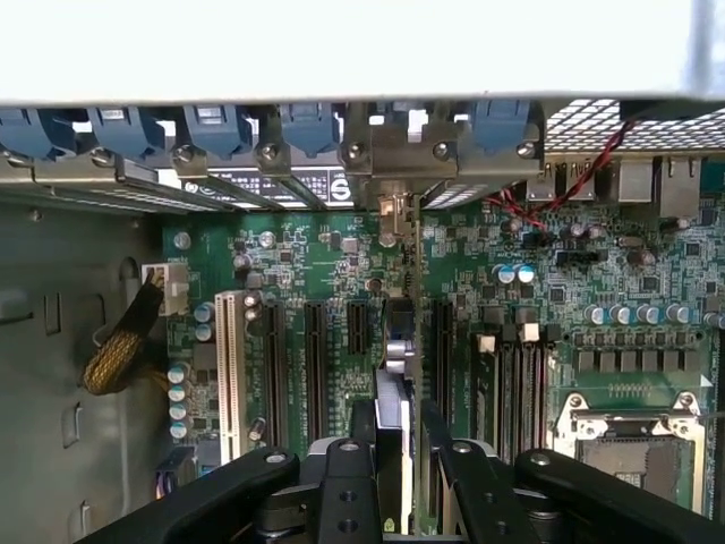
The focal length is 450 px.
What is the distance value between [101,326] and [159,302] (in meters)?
0.029

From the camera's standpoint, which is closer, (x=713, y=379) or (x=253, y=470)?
(x=253, y=470)

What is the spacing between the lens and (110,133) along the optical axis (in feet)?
0.312

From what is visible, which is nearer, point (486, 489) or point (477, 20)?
point (477, 20)

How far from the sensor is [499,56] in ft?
0.209

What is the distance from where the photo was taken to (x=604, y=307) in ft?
0.712

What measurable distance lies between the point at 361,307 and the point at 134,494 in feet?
0.438

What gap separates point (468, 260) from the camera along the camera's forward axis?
21.7 cm

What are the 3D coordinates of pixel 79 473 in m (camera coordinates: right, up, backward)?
(-0.105, -0.073, -0.165)

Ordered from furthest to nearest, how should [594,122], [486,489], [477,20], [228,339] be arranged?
[228,339] > [594,122] > [486,489] > [477,20]

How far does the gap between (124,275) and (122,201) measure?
0.195ft

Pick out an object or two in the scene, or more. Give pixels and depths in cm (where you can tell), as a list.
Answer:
- gpu (397, 374)
- green motherboard (327, 285): 21.8 cm
- square metal-framed CPU socket (640, 448): 22.0 cm

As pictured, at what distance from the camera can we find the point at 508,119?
0.091 meters

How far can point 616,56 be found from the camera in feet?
0.210

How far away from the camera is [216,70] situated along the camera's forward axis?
0.205ft

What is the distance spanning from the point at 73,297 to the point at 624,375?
0.811 feet

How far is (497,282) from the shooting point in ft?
0.713

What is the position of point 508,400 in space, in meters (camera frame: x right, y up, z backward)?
(0.072, -0.061, -0.219)
